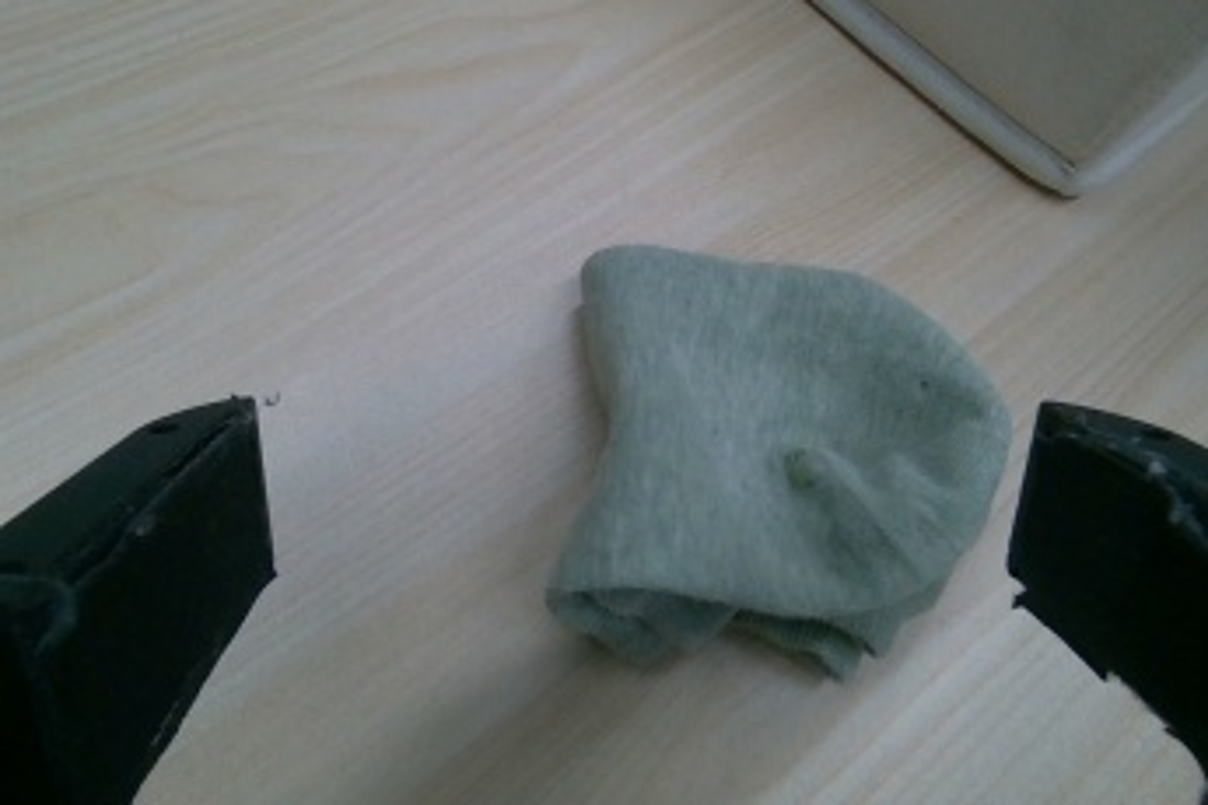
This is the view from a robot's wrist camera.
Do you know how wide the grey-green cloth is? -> 6.6 cm
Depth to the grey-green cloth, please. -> 13.5 cm
